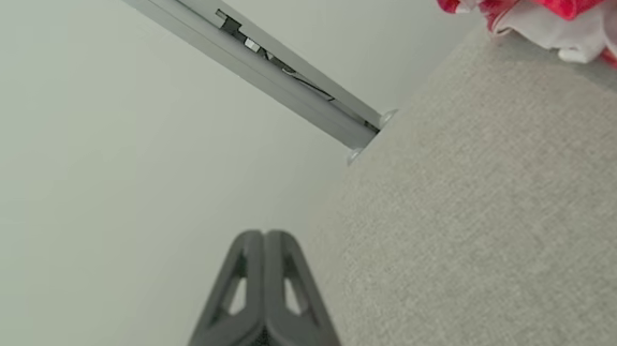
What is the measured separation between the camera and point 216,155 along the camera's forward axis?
0.749 m

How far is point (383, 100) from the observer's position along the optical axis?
0.728 m

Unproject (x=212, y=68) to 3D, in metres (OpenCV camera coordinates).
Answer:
(-0.124, -0.136, 0.686)

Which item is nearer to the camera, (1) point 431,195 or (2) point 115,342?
(1) point 431,195

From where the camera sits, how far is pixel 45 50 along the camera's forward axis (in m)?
0.658

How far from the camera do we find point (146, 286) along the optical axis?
0.864m

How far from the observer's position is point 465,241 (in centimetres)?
25.9

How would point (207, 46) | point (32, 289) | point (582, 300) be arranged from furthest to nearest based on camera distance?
point (32, 289) > point (207, 46) > point (582, 300)

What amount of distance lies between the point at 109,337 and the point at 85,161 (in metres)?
0.375

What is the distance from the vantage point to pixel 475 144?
0.299 metres

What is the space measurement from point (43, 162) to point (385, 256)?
0.609 meters

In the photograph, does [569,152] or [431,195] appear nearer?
[569,152]

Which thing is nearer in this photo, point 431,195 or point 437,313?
point 437,313

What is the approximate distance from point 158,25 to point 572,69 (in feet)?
1.685

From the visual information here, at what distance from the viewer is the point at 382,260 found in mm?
308

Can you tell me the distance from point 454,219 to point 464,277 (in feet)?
0.128

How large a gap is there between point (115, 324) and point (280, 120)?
0.494 metres

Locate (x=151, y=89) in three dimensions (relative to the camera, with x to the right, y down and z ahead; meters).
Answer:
(-0.207, -0.111, 0.693)

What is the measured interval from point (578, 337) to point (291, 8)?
55.1 centimetres

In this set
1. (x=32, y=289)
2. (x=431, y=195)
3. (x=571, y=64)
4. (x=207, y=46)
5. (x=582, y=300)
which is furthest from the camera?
(x=32, y=289)

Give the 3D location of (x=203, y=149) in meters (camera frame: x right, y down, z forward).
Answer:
(-0.150, -0.034, 0.742)

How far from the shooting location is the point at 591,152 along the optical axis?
0.747 ft

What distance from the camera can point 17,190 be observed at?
755mm
